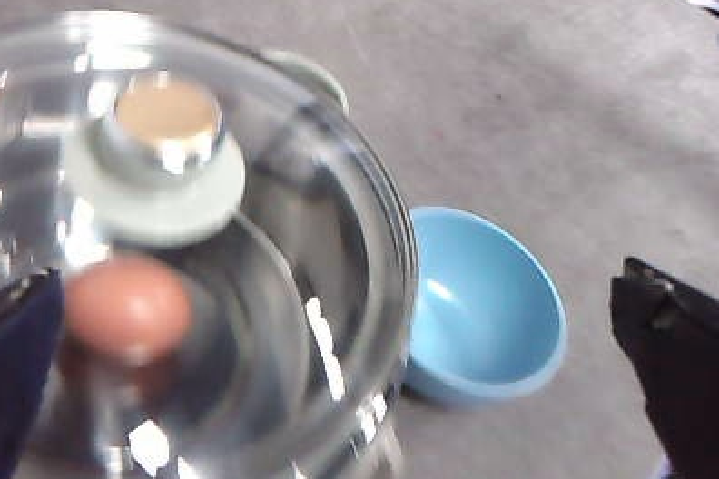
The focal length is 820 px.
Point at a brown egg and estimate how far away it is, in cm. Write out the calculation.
Position in the image: (128, 307)
Edge pixels: (107, 262), (147, 361)
Span in pixels = √((147 - 107)² + (361 - 262)²) = 107 px
Real span ≈ 5.0 cm
Distance = focal length · real span / span in pixels = 820 · 5.0 / 107 = 38.3 cm
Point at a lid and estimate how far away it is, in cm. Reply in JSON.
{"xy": [131, 144], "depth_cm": 30.0}
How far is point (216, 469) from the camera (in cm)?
28.3
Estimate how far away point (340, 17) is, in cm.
72.6
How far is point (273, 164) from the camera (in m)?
0.433
